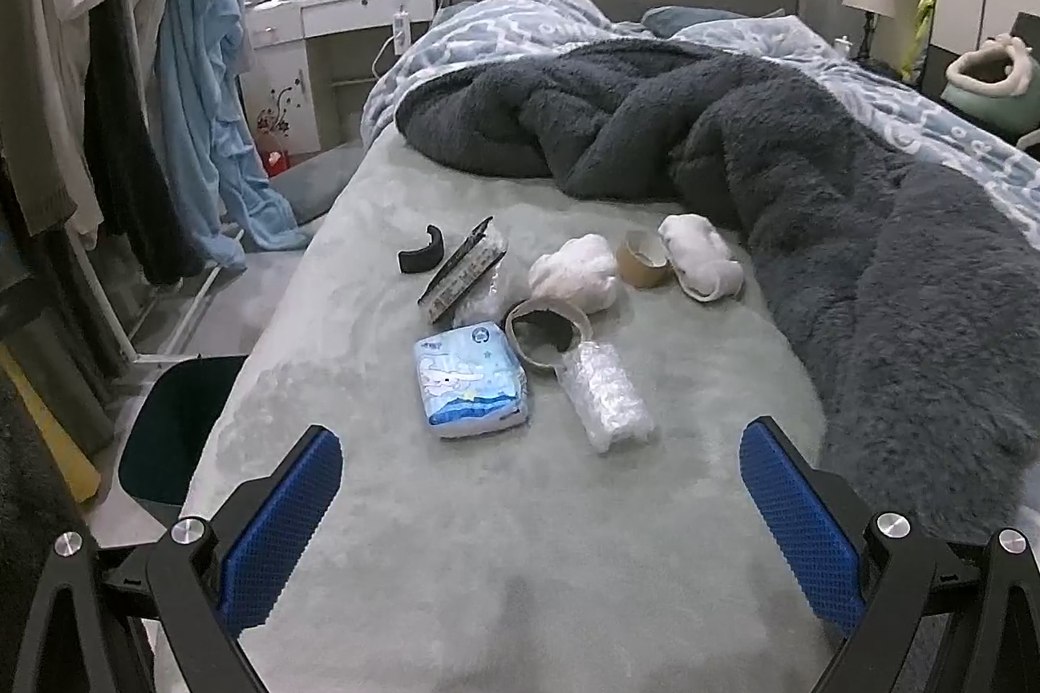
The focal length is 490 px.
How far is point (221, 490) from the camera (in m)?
0.220
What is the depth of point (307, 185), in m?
1.448
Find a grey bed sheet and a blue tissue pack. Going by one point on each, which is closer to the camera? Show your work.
Grey bed sheet: at (521, 604), depth ≈ 18.0 cm
Blue tissue pack: at (471, 379), depth ≈ 27.6 cm
Comparison: 18.0 < 27.6
Closer: grey bed sheet
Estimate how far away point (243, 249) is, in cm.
125.7
